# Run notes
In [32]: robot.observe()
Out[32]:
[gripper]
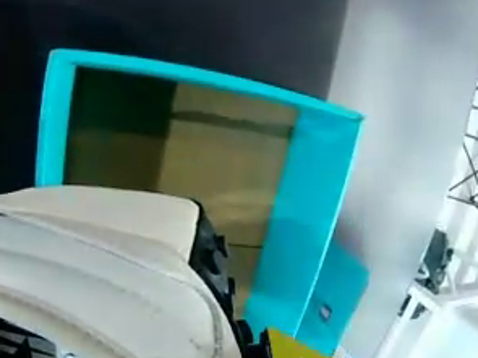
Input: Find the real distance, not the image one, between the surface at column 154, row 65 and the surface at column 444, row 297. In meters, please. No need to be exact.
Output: 1.14
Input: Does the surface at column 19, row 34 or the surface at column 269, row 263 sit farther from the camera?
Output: surface at column 269, row 263
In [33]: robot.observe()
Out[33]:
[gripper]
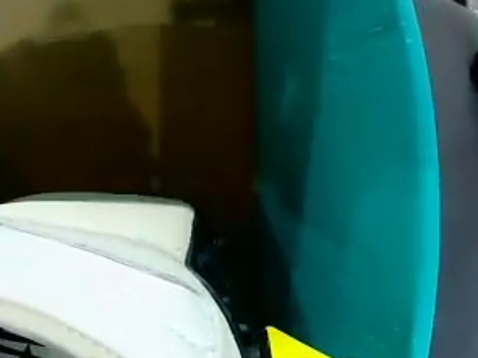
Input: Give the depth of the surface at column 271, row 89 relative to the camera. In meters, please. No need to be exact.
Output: 0.19
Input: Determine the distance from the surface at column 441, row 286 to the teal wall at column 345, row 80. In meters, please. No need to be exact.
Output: 0.24
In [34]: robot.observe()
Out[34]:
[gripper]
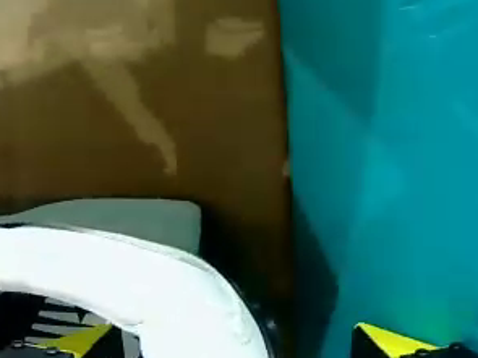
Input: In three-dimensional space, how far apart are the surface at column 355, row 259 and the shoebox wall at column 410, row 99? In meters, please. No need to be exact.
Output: 0.06
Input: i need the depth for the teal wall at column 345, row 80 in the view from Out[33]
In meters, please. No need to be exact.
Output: 0.12
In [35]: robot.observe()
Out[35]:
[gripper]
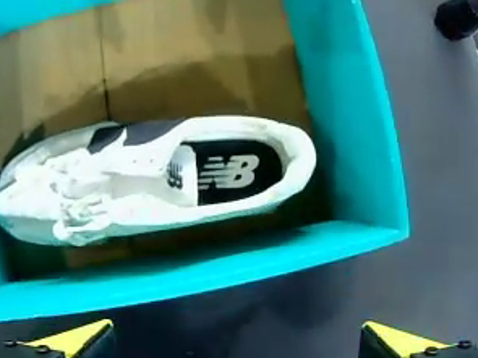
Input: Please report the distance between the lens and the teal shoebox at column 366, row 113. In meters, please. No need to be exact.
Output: 0.25
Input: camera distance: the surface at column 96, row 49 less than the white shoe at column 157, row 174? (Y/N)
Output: N
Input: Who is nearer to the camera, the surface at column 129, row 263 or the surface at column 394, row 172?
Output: surface at column 394, row 172
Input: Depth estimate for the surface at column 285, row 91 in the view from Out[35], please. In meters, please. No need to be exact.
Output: 0.36
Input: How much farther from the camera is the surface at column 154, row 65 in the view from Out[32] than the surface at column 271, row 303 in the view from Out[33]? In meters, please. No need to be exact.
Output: 0.07
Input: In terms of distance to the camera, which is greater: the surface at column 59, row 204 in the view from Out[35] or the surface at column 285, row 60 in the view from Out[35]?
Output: surface at column 285, row 60 in the view from Out[35]
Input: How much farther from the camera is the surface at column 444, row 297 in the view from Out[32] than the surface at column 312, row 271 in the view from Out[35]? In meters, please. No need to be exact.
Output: 0.59
